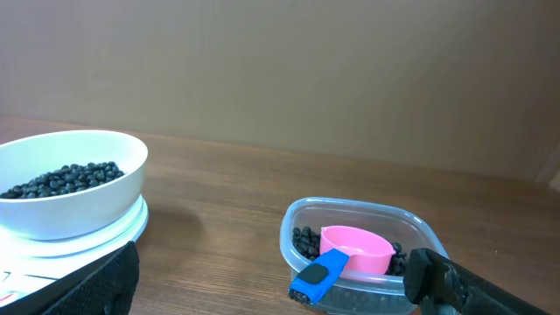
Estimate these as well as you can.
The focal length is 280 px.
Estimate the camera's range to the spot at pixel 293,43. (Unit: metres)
0.550
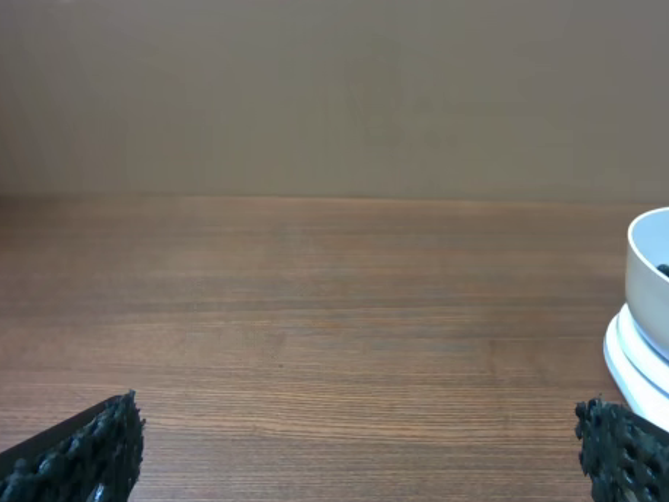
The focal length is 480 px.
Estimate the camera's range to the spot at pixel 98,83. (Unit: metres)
0.592
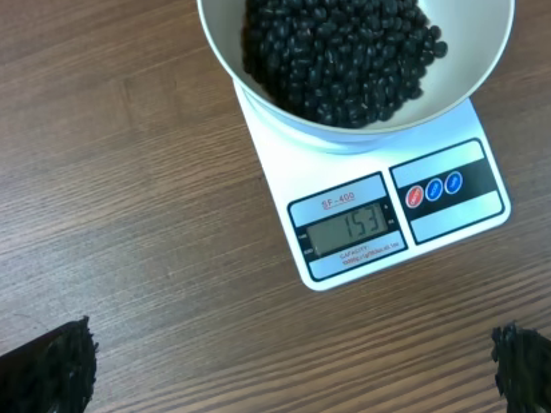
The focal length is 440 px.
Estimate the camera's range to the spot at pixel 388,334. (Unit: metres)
0.293
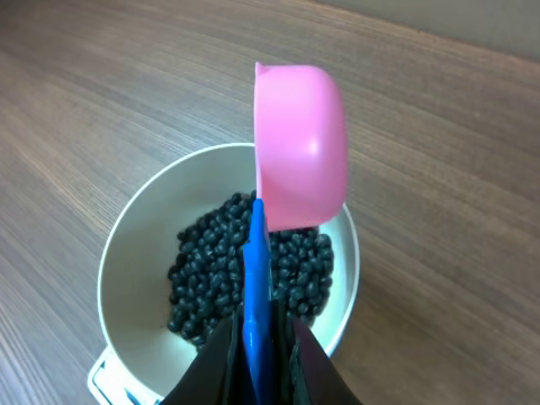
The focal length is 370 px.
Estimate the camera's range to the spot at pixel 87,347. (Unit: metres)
0.331
